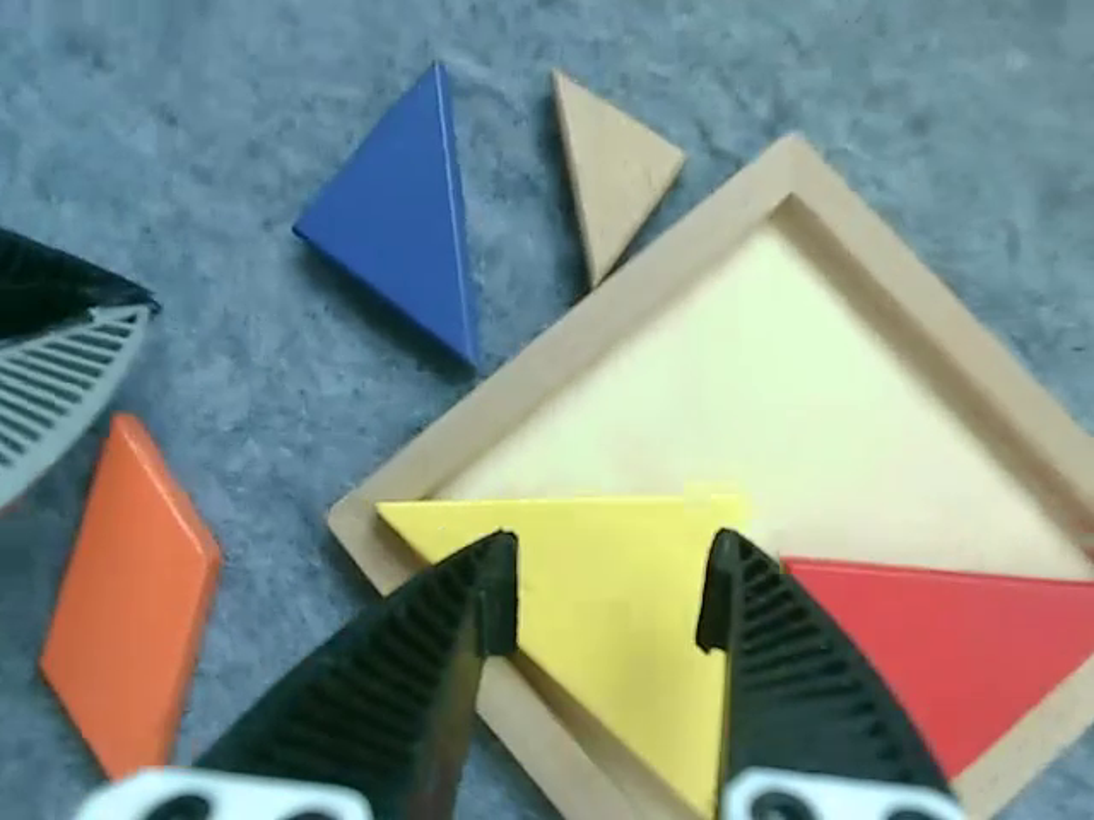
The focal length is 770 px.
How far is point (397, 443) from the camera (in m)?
0.15
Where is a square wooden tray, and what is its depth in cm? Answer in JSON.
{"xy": [573, 330], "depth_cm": 14.9}
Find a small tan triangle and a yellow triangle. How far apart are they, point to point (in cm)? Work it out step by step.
Small tan triangle: at (607, 163), depth ≈ 15.3 cm
Yellow triangle: at (599, 675), depth ≈ 14.0 cm
Difference across the image ≈ 9.7 cm
Depth difference = 15.3 - 14.0 = 1.3 cm
Distance = sqrt(difference across the image^2 + depth difference^2) = sqrt(9.7^2 + 1.3^2) = 9.8 cm
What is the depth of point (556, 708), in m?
0.15
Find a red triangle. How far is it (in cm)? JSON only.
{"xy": [958, 656], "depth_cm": 13.9}
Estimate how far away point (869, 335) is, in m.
0.15
